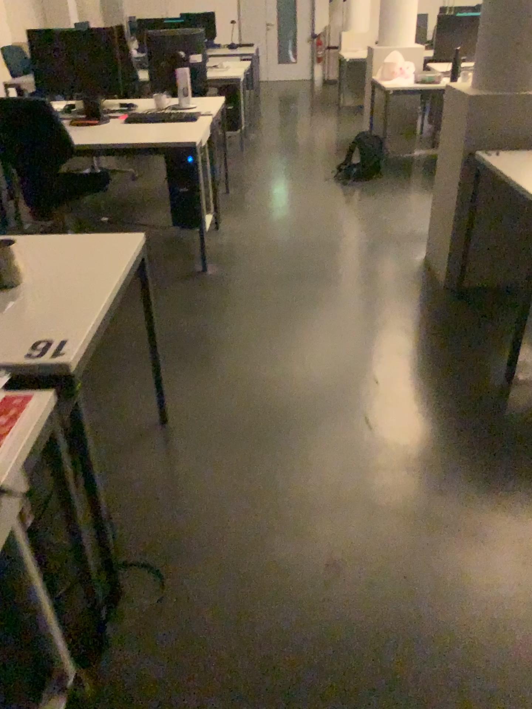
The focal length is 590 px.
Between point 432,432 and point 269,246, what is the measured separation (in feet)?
6.60

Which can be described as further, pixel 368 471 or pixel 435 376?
pixel 435 376

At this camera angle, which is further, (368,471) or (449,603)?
(368,471)

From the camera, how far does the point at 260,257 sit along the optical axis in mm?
3650

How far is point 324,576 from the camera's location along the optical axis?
1610 mm

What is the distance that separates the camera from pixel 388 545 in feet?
5.56

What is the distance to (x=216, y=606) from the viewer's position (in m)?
1.53

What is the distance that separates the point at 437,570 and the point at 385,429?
24.8 inches

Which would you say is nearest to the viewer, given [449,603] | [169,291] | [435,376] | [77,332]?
[77,332]

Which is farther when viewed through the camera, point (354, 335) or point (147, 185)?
point (147, 185)

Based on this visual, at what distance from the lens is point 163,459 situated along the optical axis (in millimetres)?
2033

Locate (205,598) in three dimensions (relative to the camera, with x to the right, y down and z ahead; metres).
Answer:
(-0.16, 0.66, 1.56)

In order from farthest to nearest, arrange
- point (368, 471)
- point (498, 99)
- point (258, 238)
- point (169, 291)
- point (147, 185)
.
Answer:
point (147, 185) > point (258, 238) > point (169, 291) > point (498, 99) > point (368, 471)

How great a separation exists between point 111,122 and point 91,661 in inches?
118

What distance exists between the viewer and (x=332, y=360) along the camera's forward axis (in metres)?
2.58

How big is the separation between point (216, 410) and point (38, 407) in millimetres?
1246

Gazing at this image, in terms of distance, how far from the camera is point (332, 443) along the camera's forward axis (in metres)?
2.10

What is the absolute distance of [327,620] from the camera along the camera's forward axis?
4.89 ft

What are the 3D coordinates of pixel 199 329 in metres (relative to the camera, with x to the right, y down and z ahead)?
(-0.31, -0.08, 2.85)

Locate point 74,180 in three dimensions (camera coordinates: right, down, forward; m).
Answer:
(-1.11, -0.97, 3.44)

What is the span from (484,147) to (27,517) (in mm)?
2635

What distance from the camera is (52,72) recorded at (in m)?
3.52

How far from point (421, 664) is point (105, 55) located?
12.3 feet
